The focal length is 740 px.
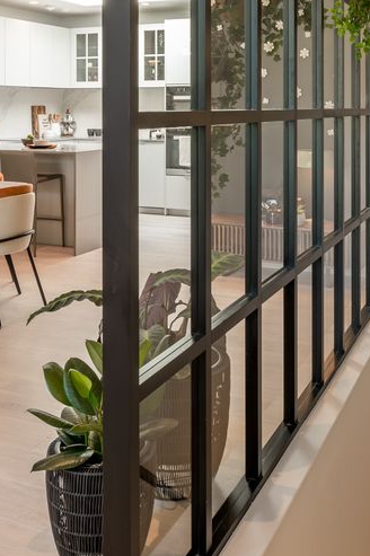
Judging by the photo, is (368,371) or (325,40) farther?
(368,371)

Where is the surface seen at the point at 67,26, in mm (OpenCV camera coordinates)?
(-1476, -3129, 8921)

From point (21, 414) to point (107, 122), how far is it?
1908 millimetres

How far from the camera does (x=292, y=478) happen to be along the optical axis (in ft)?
7.88

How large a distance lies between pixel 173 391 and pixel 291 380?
101 centimetres

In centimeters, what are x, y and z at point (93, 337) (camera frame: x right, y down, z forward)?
(-48, 30, 399)

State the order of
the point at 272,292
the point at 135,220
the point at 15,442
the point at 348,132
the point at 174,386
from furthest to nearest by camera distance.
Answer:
the point at 348,132, the point at 15,442, the point at 272,292, the point at 174,386, the point at 135,220

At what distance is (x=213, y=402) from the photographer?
2094mm

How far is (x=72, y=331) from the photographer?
426 cm

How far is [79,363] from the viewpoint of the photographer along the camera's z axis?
6.92 ft

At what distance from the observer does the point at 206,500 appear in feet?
6.39

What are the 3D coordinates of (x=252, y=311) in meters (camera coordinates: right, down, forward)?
(0.20, 0.09, 2.21)

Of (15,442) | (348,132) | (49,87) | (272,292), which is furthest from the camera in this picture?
(49,87)

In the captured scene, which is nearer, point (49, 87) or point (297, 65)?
point (297, 65)

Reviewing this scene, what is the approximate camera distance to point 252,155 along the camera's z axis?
219cm

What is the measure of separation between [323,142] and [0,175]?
3.21 m

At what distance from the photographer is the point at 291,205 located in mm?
2576

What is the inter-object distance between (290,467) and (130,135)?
4.67 ft

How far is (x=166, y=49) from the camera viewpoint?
1691 millimetres

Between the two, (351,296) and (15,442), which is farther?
(351,296)

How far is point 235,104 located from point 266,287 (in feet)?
2.03

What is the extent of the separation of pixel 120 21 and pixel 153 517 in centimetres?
111

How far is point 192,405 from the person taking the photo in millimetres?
1891
